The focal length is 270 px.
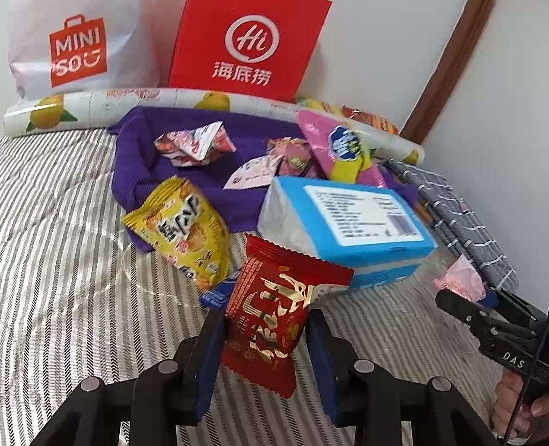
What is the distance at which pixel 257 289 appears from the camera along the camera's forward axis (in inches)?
4.49

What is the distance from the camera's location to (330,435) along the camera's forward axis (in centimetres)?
12.4

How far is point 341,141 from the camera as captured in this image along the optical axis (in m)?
0.259

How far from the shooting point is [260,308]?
11.1 cm

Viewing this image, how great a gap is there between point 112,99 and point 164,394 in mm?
364

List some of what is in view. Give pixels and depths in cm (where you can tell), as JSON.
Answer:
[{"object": "red snack packet", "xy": [269, 316], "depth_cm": 10.9}, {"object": "rolled lemon-print sheet", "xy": [131, 102], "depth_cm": 29.6}, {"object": "white MINISO plastic bag", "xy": [79, 31]}]

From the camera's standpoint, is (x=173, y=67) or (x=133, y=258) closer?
(x=133, y=258)

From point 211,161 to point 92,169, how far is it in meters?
0.136

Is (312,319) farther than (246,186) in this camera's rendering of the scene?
No

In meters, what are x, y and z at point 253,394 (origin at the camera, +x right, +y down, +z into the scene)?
(-0.012, 0.101, 0.133)

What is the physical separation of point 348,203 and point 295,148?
0.325 feet

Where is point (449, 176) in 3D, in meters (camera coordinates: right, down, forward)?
(0.511, -0.149, 0.647)

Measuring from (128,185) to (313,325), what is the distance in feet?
0.535

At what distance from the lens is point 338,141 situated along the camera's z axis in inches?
10.23

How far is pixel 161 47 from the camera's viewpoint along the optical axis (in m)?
0.374

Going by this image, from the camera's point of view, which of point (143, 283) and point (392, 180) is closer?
point (143, 283)

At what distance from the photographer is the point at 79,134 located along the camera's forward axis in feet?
0.931

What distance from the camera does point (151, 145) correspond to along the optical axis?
26.2 centimetres
